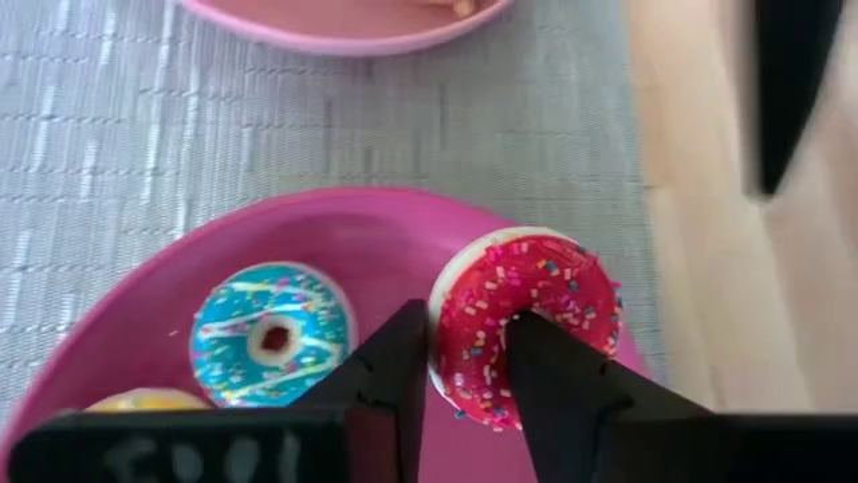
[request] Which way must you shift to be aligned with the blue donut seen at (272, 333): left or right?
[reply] left
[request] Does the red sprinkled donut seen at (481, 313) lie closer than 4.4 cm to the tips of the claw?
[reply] yes
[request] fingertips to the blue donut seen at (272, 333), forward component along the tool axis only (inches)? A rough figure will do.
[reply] 1 in
